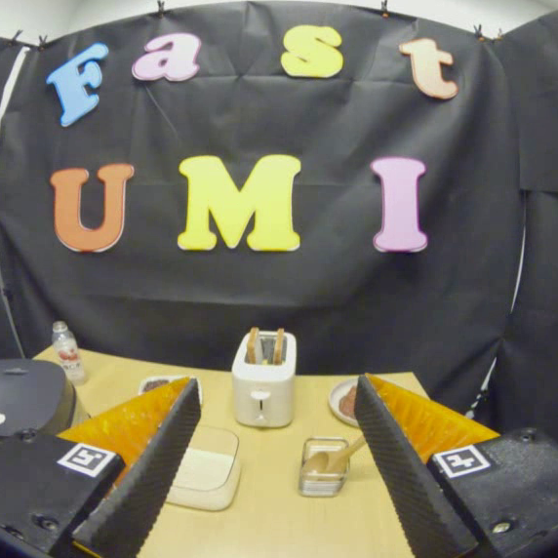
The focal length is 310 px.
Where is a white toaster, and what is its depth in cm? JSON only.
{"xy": [262, 382], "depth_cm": 56.1}
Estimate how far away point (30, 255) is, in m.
0.83
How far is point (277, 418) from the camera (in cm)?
58.1
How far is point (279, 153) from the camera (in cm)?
85.7
